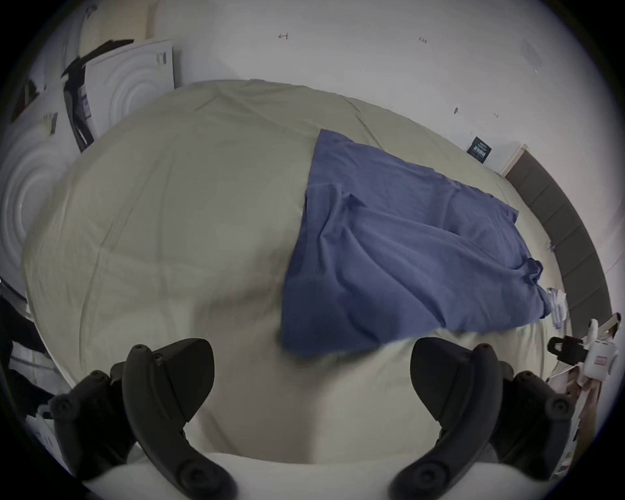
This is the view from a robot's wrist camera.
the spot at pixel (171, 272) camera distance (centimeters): 13.8
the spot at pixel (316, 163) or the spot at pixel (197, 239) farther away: spot at pixel (316, 163)
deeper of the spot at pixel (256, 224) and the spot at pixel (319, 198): spot at pixel (319, 198)
